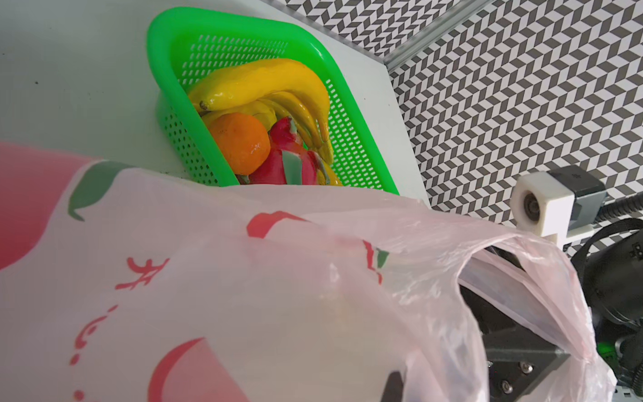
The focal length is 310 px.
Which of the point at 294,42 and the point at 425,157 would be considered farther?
the point at 425,157

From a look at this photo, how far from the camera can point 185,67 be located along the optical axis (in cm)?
37.5

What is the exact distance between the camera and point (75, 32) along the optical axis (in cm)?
37.0

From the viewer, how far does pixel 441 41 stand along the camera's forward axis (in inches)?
30.22

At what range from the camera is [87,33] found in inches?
14.84

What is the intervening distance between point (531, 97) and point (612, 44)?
171 mm

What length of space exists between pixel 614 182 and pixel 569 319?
2.186ft

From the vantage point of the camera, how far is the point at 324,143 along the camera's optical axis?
47.3cm

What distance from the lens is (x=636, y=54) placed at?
0.492m

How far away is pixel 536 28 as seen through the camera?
61.0cm

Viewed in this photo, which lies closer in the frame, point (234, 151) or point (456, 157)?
point (234, 151)

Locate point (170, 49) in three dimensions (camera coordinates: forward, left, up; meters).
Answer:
(0.321, 0.129, 0.127)

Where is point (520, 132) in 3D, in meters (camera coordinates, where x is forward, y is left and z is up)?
(0.655, -0.481, 0.158)

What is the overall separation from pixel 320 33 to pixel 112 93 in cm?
44.7

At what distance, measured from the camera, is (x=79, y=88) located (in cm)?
35.4

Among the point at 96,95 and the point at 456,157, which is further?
the point at 456,157

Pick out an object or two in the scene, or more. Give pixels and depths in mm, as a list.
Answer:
- dragon fruit (291, 161): 356 mm
- green basket (173, 23): 321 mm

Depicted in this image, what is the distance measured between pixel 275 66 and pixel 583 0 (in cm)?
67.1
